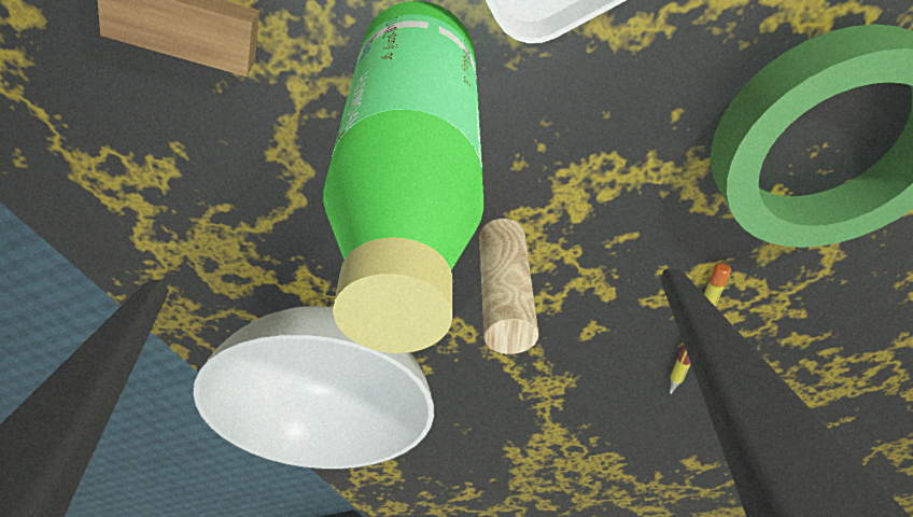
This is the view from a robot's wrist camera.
sideways alignment to the block located at [186, 29] - left: 9.7 cm
L/R of the cylinder located at [506, 288] w.r.t. gripper - right
forward reach from the gripper tips to the pen located at [714, 295] - 15.4 cm
fingertip-to-roll of tape located at [782, 105] distance - 20.3 cm
the block located at [186, 29] forward offset from the jaw tips along the approach axis - 14.8 cm
the bottle located at [405, 178] camera depth - 16.1 cm
